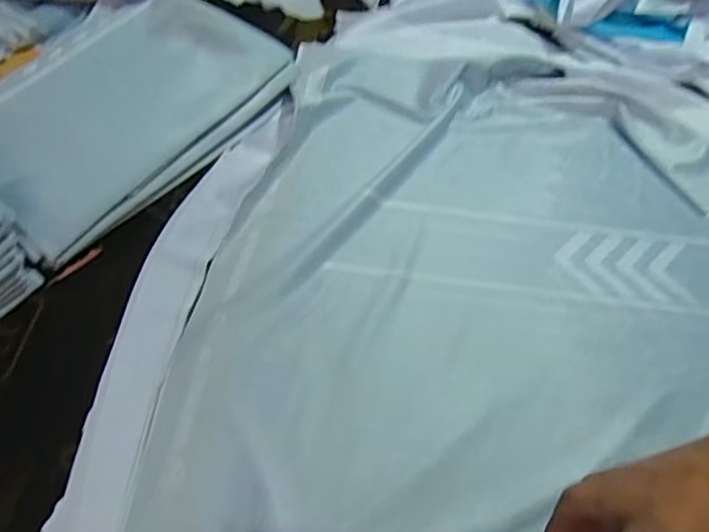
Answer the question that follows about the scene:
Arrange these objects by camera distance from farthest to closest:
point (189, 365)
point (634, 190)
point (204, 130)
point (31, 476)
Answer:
1. point (634, 190)
2. point (204, 130)
3. point (189, 365)
4. point (31, 476)

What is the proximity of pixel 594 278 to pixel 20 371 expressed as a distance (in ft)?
1.625

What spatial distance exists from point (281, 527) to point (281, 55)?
43.7cm

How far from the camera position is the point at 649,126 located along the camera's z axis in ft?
2.149

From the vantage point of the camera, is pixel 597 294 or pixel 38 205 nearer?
pixel 38 205

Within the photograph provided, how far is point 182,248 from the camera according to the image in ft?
1.658

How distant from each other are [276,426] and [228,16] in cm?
41.7

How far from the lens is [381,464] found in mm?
421

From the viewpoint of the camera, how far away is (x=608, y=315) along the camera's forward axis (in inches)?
20.93

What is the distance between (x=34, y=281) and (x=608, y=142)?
575mm

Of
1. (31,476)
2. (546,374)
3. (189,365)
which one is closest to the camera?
(31,476)

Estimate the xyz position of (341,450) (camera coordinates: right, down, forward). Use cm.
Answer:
(-1.0, 13.6, 42.3)

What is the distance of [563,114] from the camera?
26.40 inches

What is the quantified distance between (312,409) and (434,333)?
0.126m

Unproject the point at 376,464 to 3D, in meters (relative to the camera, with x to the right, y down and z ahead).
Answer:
(0.016, 0.145, 0.420)

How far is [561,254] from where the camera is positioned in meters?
0.564

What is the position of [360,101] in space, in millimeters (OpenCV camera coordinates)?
(4, -174, 644)

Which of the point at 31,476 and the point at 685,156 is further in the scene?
the point at 685,156

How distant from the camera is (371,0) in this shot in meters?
0.753

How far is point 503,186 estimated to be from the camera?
0.606 meters

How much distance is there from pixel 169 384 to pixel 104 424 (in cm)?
5.4

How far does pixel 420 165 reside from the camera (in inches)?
23.92

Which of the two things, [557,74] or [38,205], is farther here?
[557,74]
